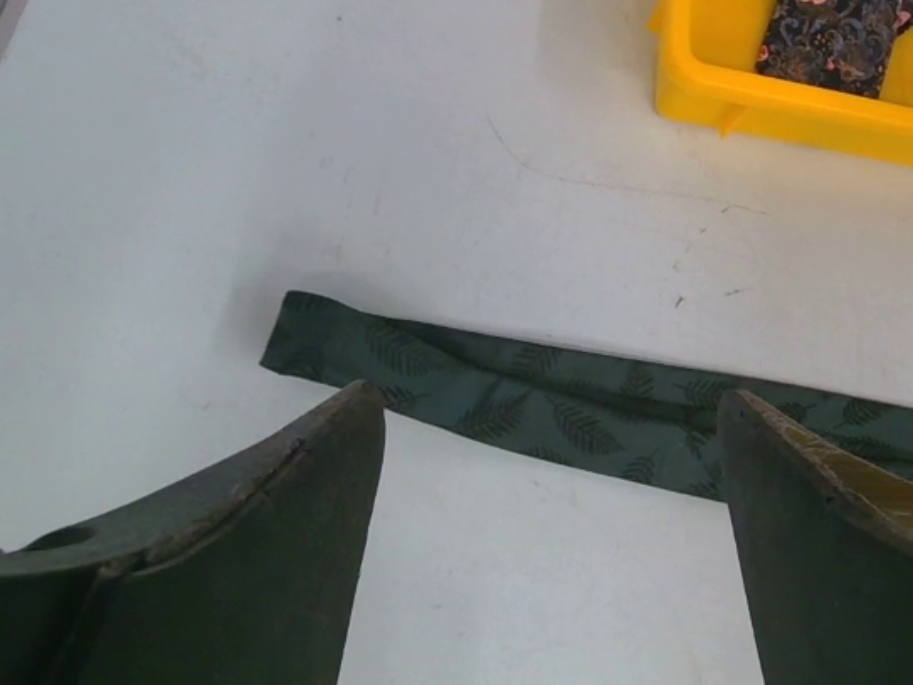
What is the current distance between the fingertips and the fabric at <611, 416>? Answer in a sentence. I'd put it at 7.9 inches.
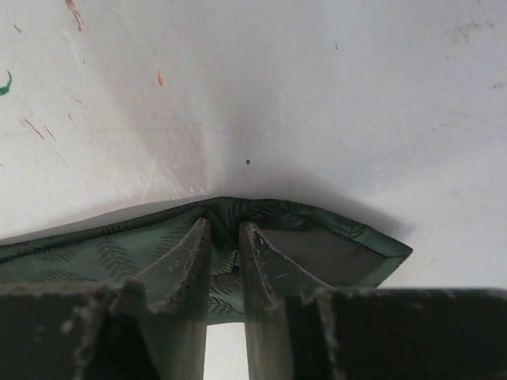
What is the current distance between the fingertips and the fabric at <341, 252>? Answer in a sentence. I'd put it at 2.0 inches.
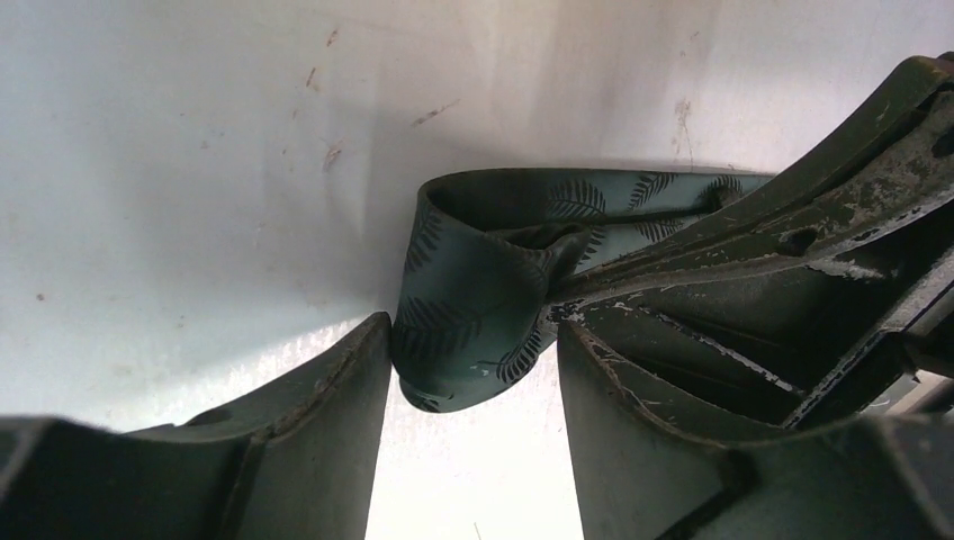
What is the current distance between the fingertips and the fabric at <518, 227>? Answer in a sentence. I'd put it at 1.7 inches.
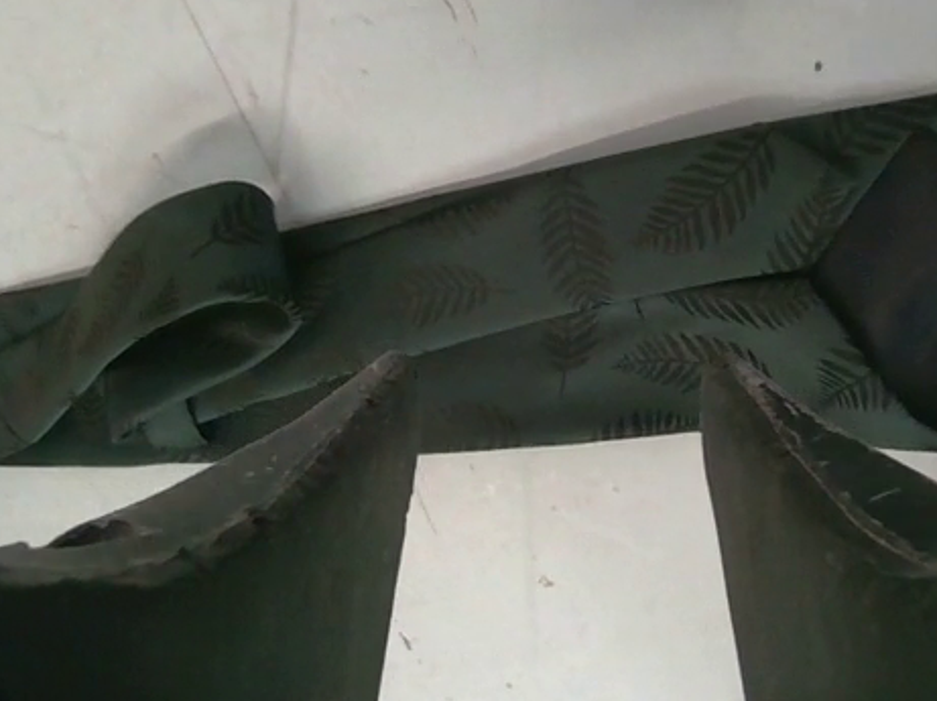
What is the current distance between the fingertips and the fabric at <586, 277>? Answer in a sentence. I'd put it at 2.5 inches.
